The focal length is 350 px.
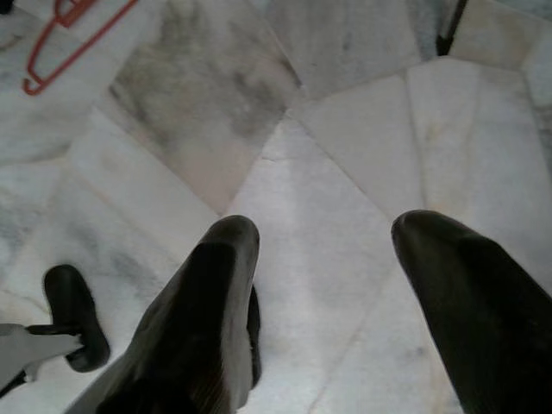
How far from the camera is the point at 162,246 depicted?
646mm

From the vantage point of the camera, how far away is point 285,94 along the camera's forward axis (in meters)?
0.664

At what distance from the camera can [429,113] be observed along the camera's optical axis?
67.5 cm

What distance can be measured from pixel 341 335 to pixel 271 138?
390 millimetres

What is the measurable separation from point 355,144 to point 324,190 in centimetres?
10.6

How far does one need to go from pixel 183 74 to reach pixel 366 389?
681mm

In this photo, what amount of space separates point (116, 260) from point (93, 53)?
391 millimetres

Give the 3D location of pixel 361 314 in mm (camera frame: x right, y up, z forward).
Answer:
(158, -202, 652)

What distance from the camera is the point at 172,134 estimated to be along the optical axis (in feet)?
2.149

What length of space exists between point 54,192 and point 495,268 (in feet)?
2.409

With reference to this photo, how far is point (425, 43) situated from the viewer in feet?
2.231

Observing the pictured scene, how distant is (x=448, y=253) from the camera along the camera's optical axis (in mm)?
75

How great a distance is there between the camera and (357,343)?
0.650 m

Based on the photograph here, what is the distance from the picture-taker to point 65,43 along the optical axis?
2.151ft

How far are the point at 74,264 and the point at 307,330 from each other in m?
0.445

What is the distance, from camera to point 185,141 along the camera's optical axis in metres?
0.655

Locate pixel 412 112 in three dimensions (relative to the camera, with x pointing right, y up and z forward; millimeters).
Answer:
(262, 179, 674)

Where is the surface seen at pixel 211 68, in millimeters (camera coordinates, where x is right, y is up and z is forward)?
(-123, 259, 662)
